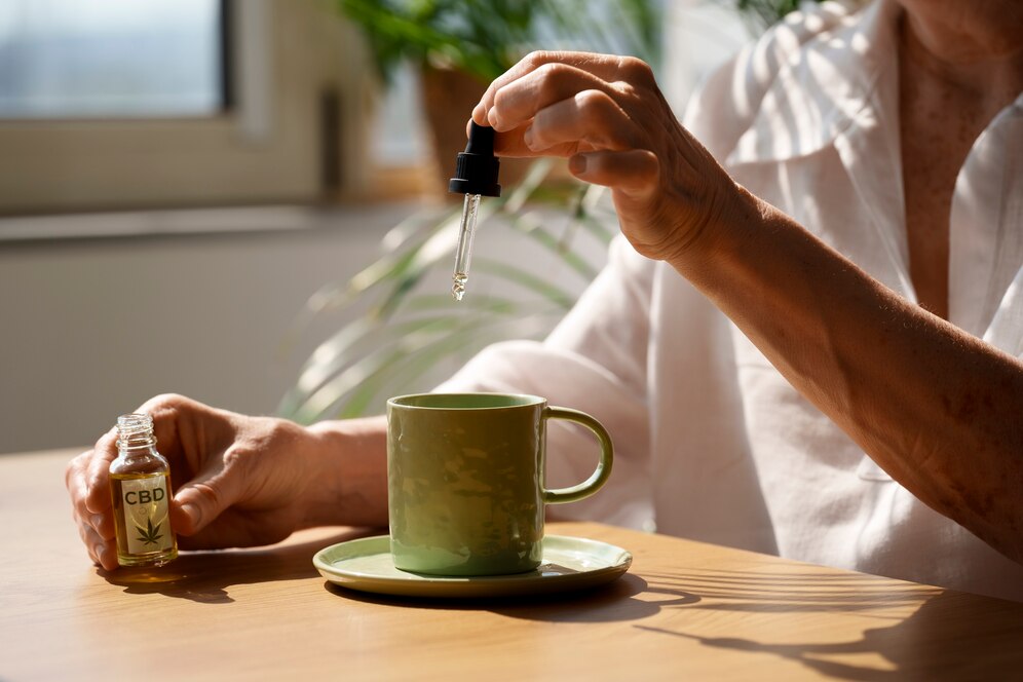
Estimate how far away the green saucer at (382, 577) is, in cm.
108.2
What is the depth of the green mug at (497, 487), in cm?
107.2
